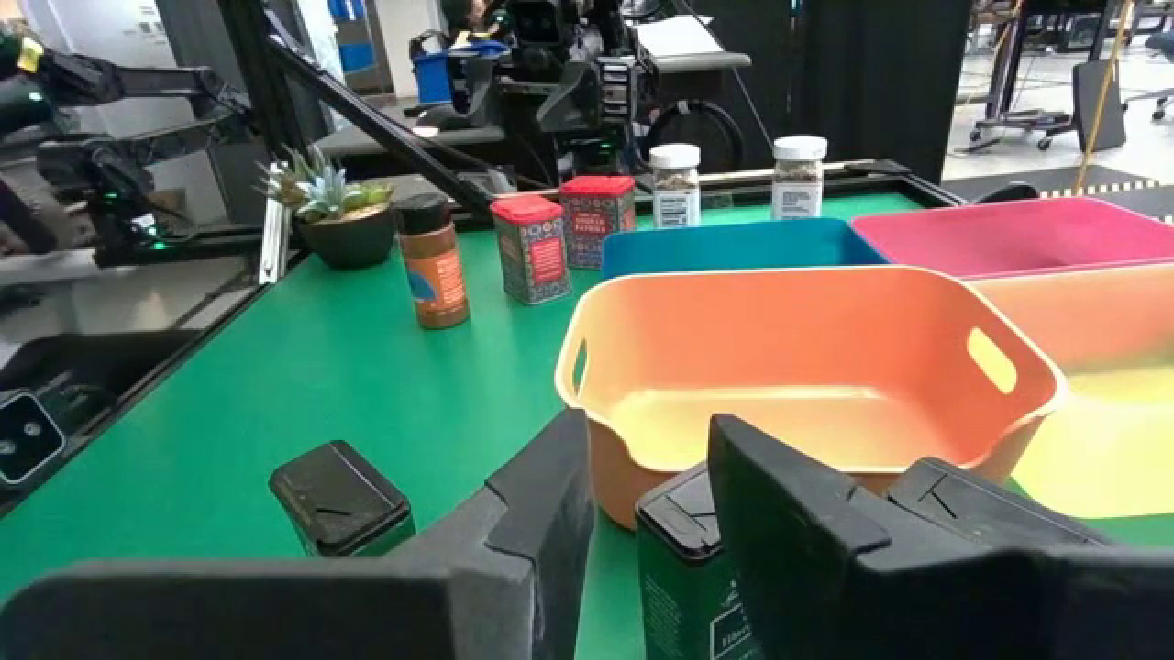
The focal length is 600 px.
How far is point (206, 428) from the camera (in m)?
0.397
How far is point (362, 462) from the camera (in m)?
0.217
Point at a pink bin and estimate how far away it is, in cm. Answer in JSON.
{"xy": [1041, 235], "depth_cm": 46.2}
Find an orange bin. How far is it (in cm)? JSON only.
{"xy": [866, 360], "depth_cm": 35.4}
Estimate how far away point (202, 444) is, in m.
0.380
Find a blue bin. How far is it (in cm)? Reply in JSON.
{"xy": [817, 241], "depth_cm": 46.9}
